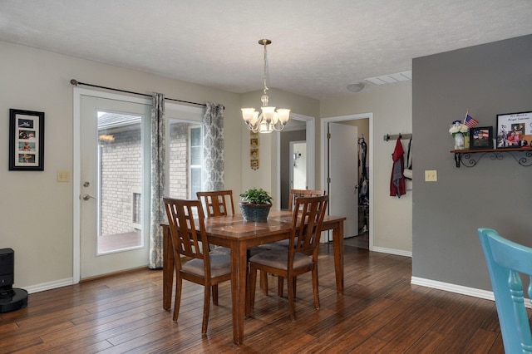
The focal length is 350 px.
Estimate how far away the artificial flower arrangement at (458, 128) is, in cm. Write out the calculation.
Opposite edges: (448, 129), (469, 129)
Actual size ≈ 19.4 cm
Size in pixels = 469 - 448 = 21 px
Depth = focal length * actual size / size in pixels = 350 * 19.4 / 21 = 323.3 cm
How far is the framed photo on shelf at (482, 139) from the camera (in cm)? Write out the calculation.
Opposite edges: (469, 137), (493, 137)
Actual size ≈ 22.2 cm
Size in pixels = 493 - 469 = 24 px
Depth = focal length * actual size / size in pixels = 350 * 22.2 / 24 = 323.8 cm
